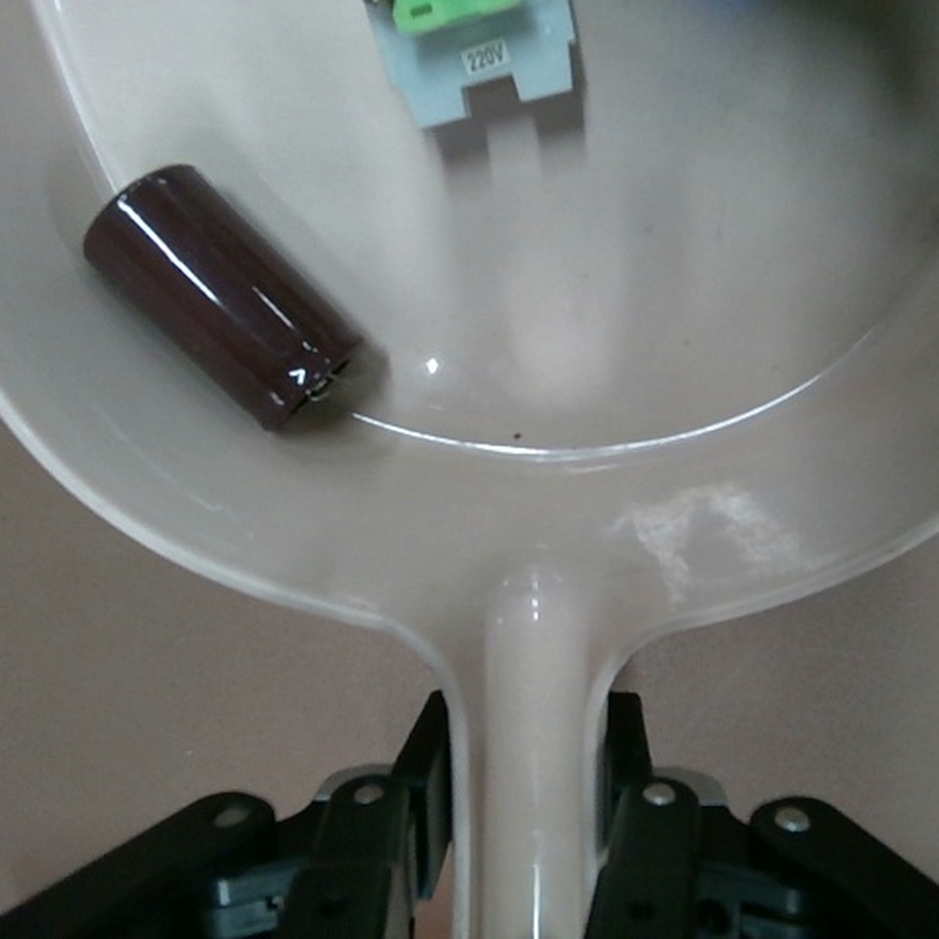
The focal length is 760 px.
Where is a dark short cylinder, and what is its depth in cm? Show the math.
Location: (171, 243)
Endpoints: (175, 340), (269, 243)
Size in pixels = √((269 − 175)² + (340 − 243)²) = 135 px
Actual size ≈ 2.9 cm
Distance = focal length × actual size ÷ size in pixels = 760 × 2.9 ÷ 135 = 16.3 cm
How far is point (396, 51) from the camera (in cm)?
15.3
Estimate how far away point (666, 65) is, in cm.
15.6
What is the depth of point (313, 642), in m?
0.21
